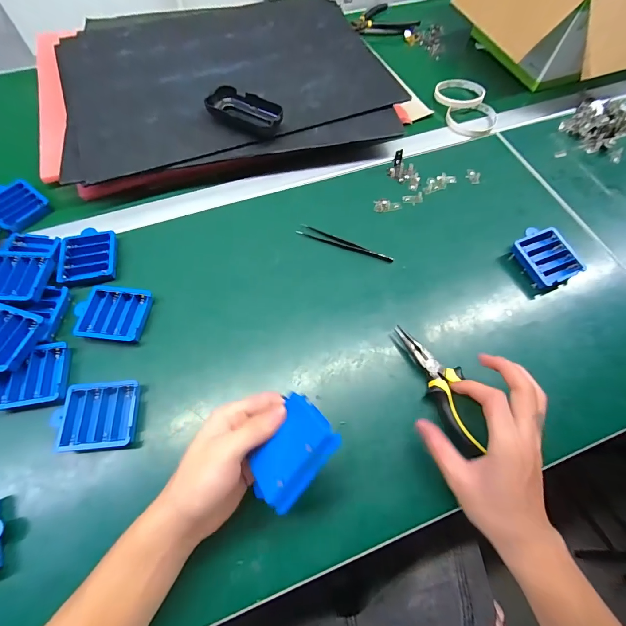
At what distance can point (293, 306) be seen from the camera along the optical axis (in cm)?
40.9

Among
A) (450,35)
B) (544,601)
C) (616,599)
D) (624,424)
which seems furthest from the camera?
(616,599)

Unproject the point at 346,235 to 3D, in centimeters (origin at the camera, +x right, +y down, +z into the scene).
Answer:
(4.5, -10.6, 45.5)

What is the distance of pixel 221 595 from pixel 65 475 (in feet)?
0.620

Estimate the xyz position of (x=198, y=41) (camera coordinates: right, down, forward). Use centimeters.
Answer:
(-19.0, -45.2, 55.4)

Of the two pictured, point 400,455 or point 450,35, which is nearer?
point 400,455

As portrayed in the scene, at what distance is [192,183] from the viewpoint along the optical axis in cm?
52.2

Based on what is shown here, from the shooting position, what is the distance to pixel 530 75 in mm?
586

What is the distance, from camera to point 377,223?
46.9 centimetres

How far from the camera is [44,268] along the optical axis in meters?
0.398

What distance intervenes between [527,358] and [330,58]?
0.535 meters

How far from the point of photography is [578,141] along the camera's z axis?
537mm

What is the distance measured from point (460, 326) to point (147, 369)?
363 mm

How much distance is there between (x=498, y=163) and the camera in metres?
0.509

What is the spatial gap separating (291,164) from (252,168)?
0.064m

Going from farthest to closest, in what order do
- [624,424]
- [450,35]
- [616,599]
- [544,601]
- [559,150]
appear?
1. [616,599]
2. [450,35]
3. [559,150]
4. [624,424]
5. [544,601]

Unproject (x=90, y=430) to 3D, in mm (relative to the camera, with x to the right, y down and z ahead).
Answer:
(-223, 118, 334)

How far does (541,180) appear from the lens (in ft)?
1.619

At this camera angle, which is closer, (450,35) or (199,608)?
(199,608)

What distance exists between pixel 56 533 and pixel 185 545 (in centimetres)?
15.7

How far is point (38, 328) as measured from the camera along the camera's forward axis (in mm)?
365

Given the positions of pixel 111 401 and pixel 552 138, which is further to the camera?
pixel 552 138

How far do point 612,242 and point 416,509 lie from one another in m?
0.482
